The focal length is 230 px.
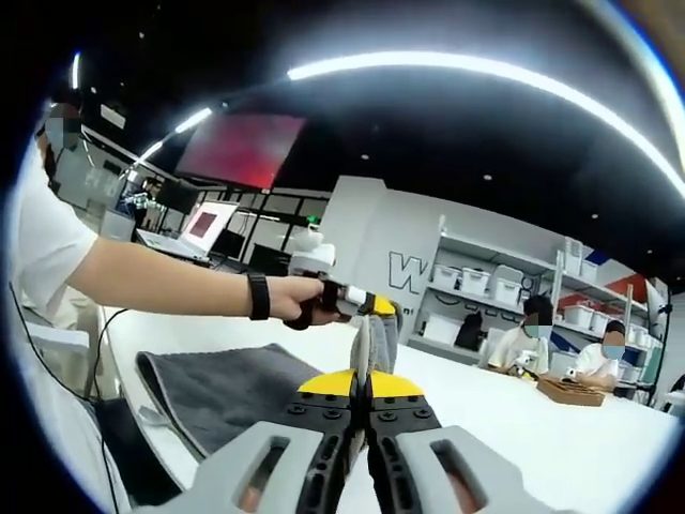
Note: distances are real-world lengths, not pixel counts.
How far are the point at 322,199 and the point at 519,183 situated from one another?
340.8 cm

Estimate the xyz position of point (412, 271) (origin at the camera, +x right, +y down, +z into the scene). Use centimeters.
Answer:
(76.6, 5.7, 291.2)

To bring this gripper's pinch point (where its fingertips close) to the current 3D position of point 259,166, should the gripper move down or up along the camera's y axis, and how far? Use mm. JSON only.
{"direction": "up", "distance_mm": 428}

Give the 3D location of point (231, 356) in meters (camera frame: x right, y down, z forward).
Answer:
(-0.227, 0.165, 0.353)

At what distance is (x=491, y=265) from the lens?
2484mm

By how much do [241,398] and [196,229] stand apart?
2.770 feet

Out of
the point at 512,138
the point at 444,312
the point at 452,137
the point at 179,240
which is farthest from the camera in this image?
the point at 444,312

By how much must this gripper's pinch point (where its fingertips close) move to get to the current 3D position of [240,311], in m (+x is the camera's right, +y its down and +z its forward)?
(-0.157, 0.001, 0.132)

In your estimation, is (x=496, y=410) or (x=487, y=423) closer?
(x=487, y=423)

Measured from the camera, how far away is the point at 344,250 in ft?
9.890

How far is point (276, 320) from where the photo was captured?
2.596ft

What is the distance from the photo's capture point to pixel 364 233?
2997 mm

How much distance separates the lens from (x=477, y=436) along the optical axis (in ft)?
0.983

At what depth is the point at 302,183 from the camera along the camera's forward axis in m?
4.266

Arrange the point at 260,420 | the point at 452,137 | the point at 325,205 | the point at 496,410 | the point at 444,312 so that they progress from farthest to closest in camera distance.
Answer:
the point at 325,205
the point at 444,312
the point at 452,137
the point at 496,410
the point at 260,420

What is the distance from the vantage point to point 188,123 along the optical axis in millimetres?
2367

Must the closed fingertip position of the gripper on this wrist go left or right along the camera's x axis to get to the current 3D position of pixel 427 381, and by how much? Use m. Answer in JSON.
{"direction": "right", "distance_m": 0.219}

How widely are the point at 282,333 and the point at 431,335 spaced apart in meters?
1.968

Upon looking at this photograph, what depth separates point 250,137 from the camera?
745mm

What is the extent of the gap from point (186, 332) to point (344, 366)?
1.319ft

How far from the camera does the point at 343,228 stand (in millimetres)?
3089

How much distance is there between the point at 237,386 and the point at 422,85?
2.334 metres

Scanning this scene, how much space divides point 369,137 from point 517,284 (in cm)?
238.6

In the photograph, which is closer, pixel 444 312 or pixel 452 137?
pixel 452 137

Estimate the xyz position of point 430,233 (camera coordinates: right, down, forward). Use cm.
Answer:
(103.7, -44.9, 293.1)

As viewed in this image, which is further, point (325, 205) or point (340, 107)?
point (325, 205)

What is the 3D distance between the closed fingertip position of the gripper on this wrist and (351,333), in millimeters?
987
